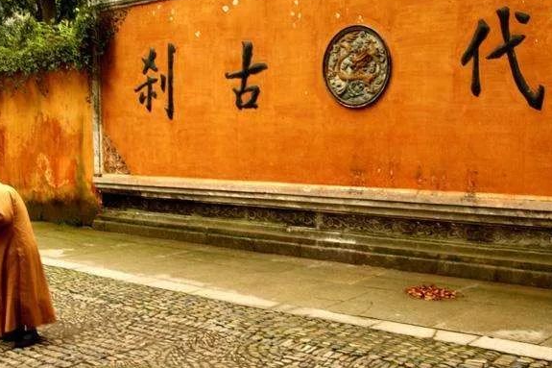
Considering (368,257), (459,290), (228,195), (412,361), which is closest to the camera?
(412,361)

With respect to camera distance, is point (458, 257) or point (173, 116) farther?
point (173, 116)

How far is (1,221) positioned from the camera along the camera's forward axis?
5516 mm

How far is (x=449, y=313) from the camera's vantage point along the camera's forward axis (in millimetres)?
6039

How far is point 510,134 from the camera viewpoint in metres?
7.18

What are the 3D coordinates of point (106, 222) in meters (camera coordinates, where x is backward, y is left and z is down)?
(-11.57, 2.93, 0.66)

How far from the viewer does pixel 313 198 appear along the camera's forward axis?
347 inches

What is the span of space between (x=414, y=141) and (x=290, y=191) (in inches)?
76.5

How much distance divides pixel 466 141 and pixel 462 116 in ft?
0.96

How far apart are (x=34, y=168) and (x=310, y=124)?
657 cm

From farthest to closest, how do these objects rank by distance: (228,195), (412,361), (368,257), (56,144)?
(56,144)
(228,195)
(368,257)
(412,361)

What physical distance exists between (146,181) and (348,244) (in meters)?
4.08

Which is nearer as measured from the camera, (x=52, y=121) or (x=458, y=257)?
(x=458, y=257)

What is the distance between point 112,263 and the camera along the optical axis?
8.93 meters

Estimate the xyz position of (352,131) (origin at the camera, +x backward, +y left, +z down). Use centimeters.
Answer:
(-849, -99, -68)

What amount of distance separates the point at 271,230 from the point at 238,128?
1609mm

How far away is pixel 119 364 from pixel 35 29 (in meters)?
11.1

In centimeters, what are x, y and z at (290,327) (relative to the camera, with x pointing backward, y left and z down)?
(-583, -13, 125)

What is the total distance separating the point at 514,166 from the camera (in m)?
7.17

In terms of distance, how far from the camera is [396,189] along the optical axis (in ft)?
26.6

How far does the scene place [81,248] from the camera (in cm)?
1014

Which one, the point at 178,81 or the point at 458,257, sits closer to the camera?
the point at 458,257

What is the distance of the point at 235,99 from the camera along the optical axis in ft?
32.2
